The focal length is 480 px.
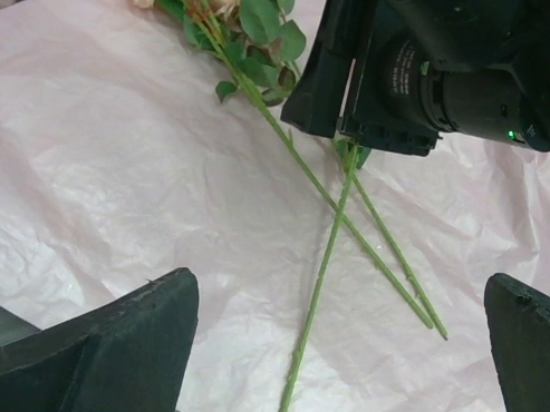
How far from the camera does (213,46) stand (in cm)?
45.8

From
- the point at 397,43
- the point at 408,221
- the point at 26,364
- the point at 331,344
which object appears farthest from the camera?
the point at 408,221

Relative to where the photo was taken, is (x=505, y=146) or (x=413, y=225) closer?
(x=413, y=225)

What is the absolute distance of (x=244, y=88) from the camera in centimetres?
44.1

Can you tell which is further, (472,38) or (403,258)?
(403,258)

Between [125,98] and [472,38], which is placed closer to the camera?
[472,38]

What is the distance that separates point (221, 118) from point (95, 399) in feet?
1.211

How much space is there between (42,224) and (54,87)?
11.5 cm

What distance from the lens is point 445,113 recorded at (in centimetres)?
24.2

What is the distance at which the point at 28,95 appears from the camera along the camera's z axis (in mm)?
384

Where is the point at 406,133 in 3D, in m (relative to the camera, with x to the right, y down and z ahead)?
(0.085, -0.047, 0.305)

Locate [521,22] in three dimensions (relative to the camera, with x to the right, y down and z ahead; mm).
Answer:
(96, -72, 179)

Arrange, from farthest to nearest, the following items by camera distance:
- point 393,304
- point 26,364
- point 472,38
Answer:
1. point 393,304
2. point 472,38
3. point 26,364

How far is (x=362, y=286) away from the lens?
1.349 feet

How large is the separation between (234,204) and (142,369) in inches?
11.73

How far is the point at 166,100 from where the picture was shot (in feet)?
1.418

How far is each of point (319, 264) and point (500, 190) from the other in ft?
0.744

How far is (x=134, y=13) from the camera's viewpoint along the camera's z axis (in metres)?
0.464

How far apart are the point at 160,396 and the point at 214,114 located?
1.137 ft

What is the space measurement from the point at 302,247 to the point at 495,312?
286 mm

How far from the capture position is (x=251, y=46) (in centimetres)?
46.7

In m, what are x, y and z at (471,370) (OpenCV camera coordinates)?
(0.175, 0.148, 0.405)

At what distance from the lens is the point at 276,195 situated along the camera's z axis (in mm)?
424
